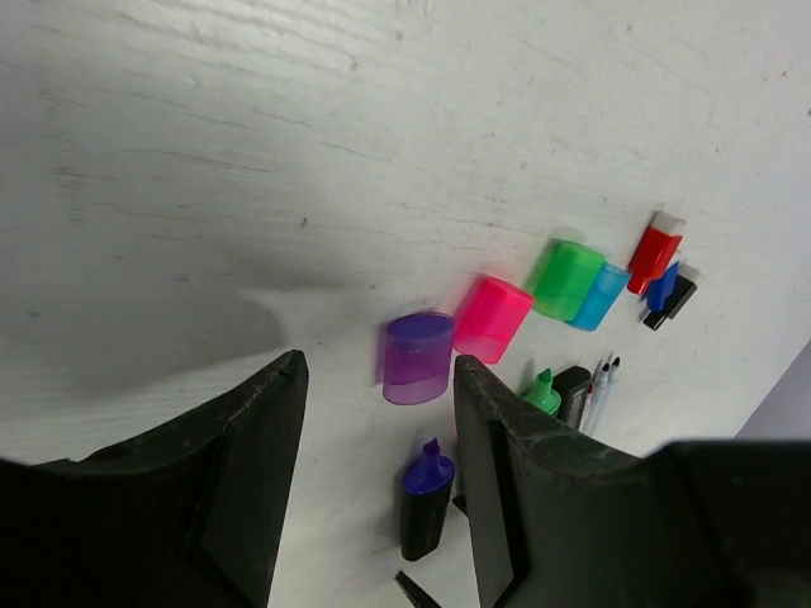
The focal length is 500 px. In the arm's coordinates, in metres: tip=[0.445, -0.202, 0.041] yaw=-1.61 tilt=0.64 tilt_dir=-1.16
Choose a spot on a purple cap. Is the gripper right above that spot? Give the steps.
Purple cap: at (418, 338)
Spot straight below the gripper: (340, 324)
Offset right in the image ≈ 0.023 m
Offset up in the image ≈ -0.008 m
Image right, in the arm's axes = (cos(yaw), sin(yaw)) = (cos(-1.61), sin(-1.61)) = (-0.039, -0.999)
Image up, in the arm's axes = (-sin(yaw), cos(yaw)) = (0.999, -0.039)
Move = offset right * image right + offset up * image up = 0.023 * (-0.039, -0.999) + (-0.008) * (0.999, -0.039) = (-0.009, -0.023) m
Target = tip + move = (0.445, -0.202) + (-0.009, -0.023) = (0.436, -0.225) m
Distance to move = sqrt((-0.009)^2 + (-0.023)^2) = 0.025 m
Lined up (within 0.02 m)? 0.025 >= 0.02, so no
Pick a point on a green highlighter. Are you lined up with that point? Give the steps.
Green highlighter: at (567, 269)
Spot straight below the gripper: (340, 324)
Offset right in the image ≈ 0.097 m
Offset up in the image ≈ -0.004 m
Image right, in the arm's axes = (cos(yaw), sin(yaw)) = (cos(-1.61), sin(-1.61)) = (-0.039, -0.999)
Image up, in the arm's axes = (-sin(yaw), cos(yaw)) = (0.999, -0.039)
Move = offset right * image right + offset up * image up = 0.097 * (-0.039, -0.999) + (-0.004) * (0.999, -0.039) = (-0.008, -0.097) m
Target = tip + move = (0.445, -0.202) + (-0.008, -0.097) = (0.437, -0.299) m
Distance to move = sqrt((-0.008)^2 + (-0.097)^2) = 0.097 m
Lined up (within 0.02 m)? 0.097 >= 0.02, so no
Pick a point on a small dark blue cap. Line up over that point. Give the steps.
Small dark blue cap: at (432, 471)
Spot straight below the gripper: (340, 324)
Offset right in the image ≈ 0.035 m
Offset up in the image ≈ -0.093 m
Image right, in the arm's axes = (cos(yaw), sin(yaw)) = (cos(-1.61), sin(-1.61)) = (-0.039, -0.999)
Image up, in the arm's axes = (-sin(yaw), cos(yaw)) = (0.999, -0.039)
Move = offset right * image right + offset up * image up = 0.035 * (-0.039, -0.999) + (-0.093) * (0.999, -0.039) = (-0.094, -0.031) m
Target = tip + move = (0.445, -0.202) + (-0.094, -0.031) = (0.351, -0.233) m
Distance to move = sqrt((-0.094)^2 + (-0.031)^2) = 0.099 m
Lined up already (within 0.02 m)? 0.099 >= 0.02, so no
